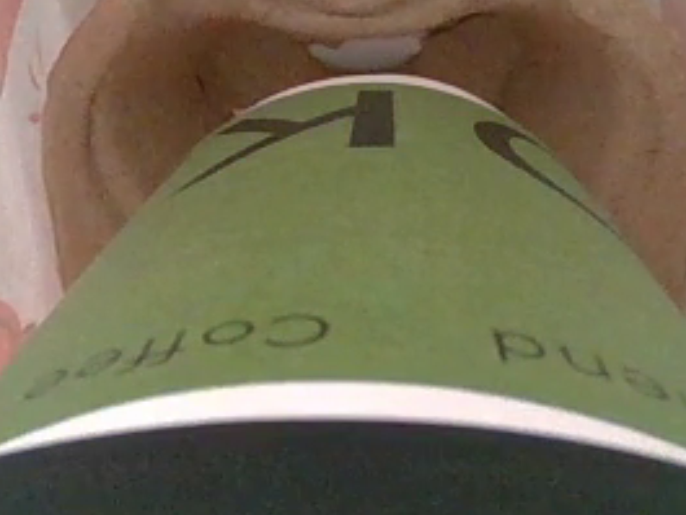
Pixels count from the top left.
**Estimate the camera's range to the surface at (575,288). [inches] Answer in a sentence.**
The surface at (575,288) has a depth from the camera of 3.2 inches.

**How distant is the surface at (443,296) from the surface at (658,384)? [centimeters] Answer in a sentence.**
A straight line from the surface at (658,384) to the surface at (443,296) would be 1.6 centimeters long.

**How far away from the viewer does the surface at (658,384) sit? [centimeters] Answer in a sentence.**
The depth of the surface at (658,384) is 7.1 centimeters.

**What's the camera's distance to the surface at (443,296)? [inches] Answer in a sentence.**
Relative to the camera, the surface at (443,296) sits at a depth of 2.9 inches.

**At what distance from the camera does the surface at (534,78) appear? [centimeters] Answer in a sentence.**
The range from the camera to the surface at (534,78) is 17.7 centimeters.

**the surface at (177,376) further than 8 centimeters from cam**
No.

